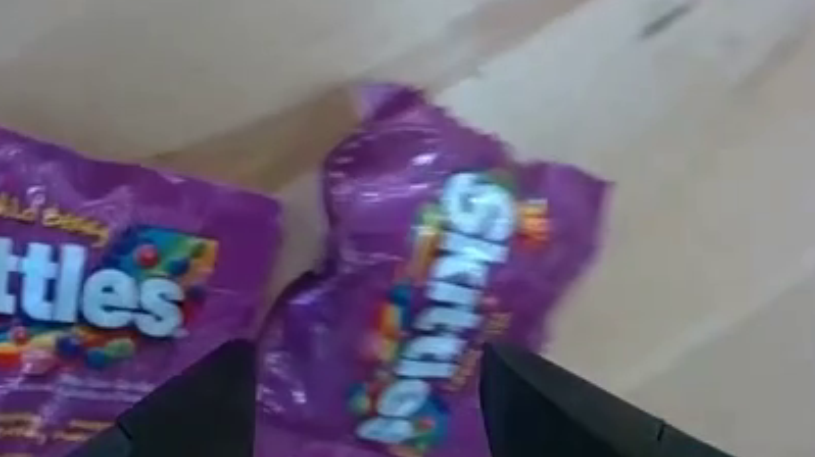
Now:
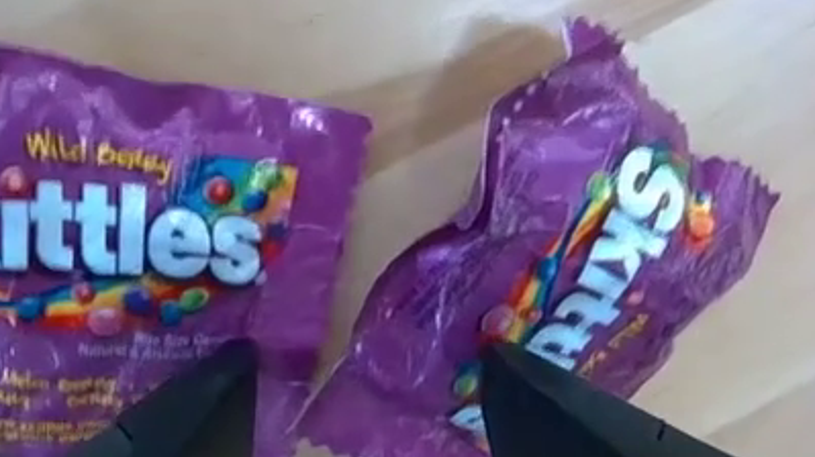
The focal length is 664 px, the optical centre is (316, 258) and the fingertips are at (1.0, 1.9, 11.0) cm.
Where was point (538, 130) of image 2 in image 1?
[366, 176]
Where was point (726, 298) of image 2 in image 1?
[581, 284]
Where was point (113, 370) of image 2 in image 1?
[39, 406]
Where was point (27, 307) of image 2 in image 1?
out of view
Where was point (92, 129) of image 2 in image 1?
[43, 196]
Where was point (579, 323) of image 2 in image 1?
[445, 332]
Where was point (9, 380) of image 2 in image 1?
out of view
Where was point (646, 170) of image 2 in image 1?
[469, 190]
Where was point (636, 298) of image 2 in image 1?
[492, 301]
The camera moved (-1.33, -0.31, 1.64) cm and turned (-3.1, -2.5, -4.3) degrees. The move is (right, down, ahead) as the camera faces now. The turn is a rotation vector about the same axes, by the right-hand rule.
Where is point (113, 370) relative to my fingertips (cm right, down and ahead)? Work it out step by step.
Same point in image 1: (39, 406)
Lens distortion: small
With the camera's turn undone = (39, 406) rotated by (3.1, 2.5, 4.3) degrees = (66, 347)
Parallax in x = 66 - 113 = -47 px
Pixels from centre = 66 - 316 = -250 px
Depth = (focal length * move right - pixels from centre * move ahead) / parallax = (664 * (-1.33) - (-250) * 1.64) / (-47) = (-883.12 - (-410)) / (-47) = -473.12 / (-47) = 10.1 cm
Right of the camera = (x - centre x) * depth / focal length = (113 - 316) * 10.1 / 664 = -3.1 cm
Down from the camera = (y - centre y) * depth / focal length = (370 - 258) * 10.1 / 664 = 1.7 cm
Offset = (right, down, depth) - fingertips = (-3.1, 1.7, 10.1) - (1.0, 1.9, 11.0) = (-4.1, -0.2, -0.9) cm
Between the fingers? maybe
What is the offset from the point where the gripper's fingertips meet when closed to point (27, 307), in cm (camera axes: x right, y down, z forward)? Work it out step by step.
Same point in image 1: out of view, so can't triangulate
Depth by eye ≈ 9.9 cm
Right of the camera = (x - centre x) * depth / focal length = (27 - 316) * 9.9 / 664 = -4.3 cm
Down from the camera = (y - centre y) * depth / focal length = (307 - 258) * 9.9 / 664 = 0.7 cm
Offset = (right, down, depth) - fingertips = (-4.3, 0.7, 9.9) - (1.0, 1.9, 11.0) = (-5.3, -1.2, -1.1) cm
Between the fingers? no
